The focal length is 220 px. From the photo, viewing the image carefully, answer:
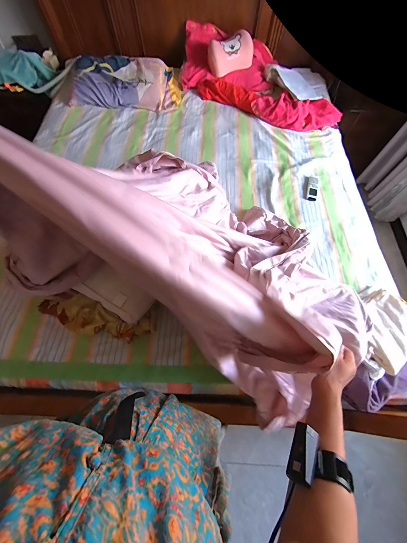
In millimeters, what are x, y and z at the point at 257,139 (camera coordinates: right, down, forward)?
(306, -745, 1217)

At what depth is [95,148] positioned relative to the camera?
1.21 meters

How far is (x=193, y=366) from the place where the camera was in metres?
0.74

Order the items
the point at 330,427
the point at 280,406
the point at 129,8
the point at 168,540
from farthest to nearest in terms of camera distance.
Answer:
1. the point at 129,8
2. the point at 280,406
3. the point at 330,427
4. the point at 168,540

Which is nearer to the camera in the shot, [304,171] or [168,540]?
[168,540]

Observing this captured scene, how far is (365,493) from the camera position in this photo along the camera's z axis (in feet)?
3.81

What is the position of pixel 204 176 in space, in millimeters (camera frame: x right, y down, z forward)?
(6, -380, 867)

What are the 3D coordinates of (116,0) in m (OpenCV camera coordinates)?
(-0.535, -1.657, 1.324)

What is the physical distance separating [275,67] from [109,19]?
1109 millimetres

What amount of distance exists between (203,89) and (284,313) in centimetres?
156.5

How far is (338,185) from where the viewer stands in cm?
107.5

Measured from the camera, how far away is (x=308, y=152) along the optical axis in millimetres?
1178

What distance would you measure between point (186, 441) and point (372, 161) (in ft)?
7.20

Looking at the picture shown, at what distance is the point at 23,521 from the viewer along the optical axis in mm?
154

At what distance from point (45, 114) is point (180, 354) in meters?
1.67

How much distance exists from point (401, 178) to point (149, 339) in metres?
1.88

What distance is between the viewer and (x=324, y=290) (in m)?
0.71

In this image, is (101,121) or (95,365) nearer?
(95,365)

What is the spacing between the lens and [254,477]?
1.07 meters

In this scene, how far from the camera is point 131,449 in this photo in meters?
0.25

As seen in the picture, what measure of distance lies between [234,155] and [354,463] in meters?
1.86

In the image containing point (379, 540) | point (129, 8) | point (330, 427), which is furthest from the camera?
point (129, 8)

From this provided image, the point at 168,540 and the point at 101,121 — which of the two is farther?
the point at 101,121
